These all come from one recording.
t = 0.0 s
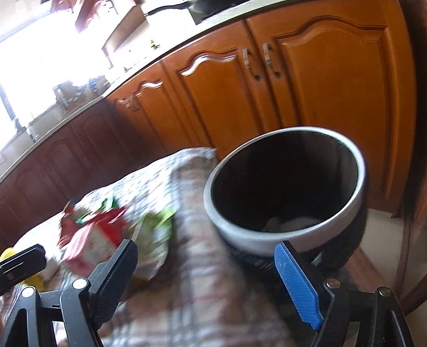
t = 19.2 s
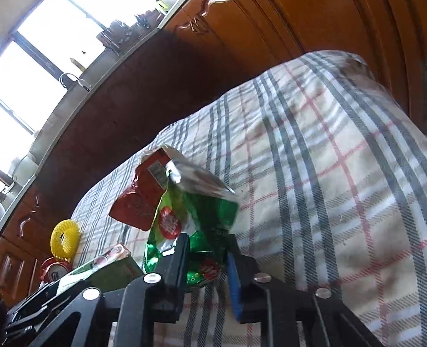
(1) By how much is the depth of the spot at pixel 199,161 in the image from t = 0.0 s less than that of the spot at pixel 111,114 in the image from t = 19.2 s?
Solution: 83.3 cm
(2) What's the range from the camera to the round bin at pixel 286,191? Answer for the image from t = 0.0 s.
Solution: Around 33.5 cm
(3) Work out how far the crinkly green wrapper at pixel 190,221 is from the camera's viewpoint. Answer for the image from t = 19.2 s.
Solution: Around 11.9 cm
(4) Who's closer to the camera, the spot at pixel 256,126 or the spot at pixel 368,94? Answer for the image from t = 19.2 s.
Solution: The spot at pixel 368,94
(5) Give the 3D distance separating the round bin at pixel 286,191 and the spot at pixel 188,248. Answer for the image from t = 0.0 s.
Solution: Around 20.5 cm
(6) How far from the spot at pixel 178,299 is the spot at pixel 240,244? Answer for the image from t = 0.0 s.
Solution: Around 8.0 cm
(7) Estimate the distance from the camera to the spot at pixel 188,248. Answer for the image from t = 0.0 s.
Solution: Around 20.7 cm
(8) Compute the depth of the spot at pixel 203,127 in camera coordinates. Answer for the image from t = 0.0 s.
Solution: Around 90.9 cm
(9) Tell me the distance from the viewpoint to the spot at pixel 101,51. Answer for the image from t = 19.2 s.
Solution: Around 140.8 cm
